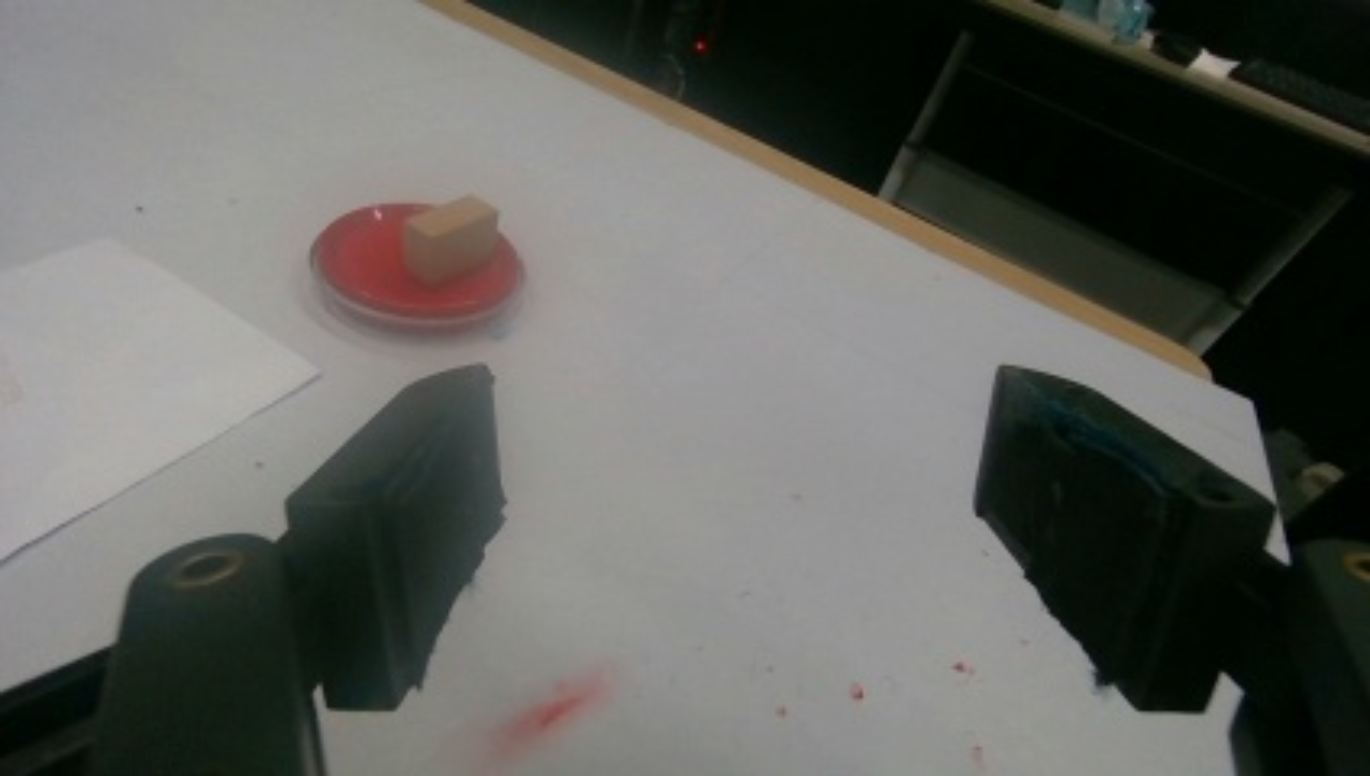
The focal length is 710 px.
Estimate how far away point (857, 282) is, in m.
0.392
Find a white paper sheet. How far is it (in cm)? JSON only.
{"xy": [140, 370], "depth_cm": 21.8}
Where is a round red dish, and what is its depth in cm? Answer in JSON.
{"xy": [363, 276], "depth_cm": 26.0}
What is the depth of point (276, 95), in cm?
37.3
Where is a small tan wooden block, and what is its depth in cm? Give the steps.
Location: (453, 231)
Edges: (406, 257), (496, 221)
Size in the image = sqrt((496 - 406)**2 + (257 - 221)**2) = 97 px
Physical size ~ 3.8 cm
Distance = focal length * physical size / size in the image = 710 * 3.8 / 97 = 27.8 cm
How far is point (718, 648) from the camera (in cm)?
20.0
